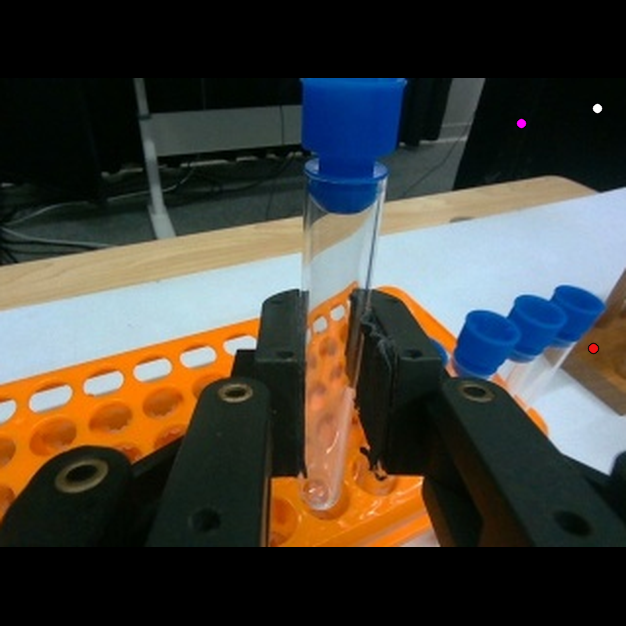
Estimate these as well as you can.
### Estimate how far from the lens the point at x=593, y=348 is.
The range from the camera to the point at x=593, y=348 is 292 millimetres.

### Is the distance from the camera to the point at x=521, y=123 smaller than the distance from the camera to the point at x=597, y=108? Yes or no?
no

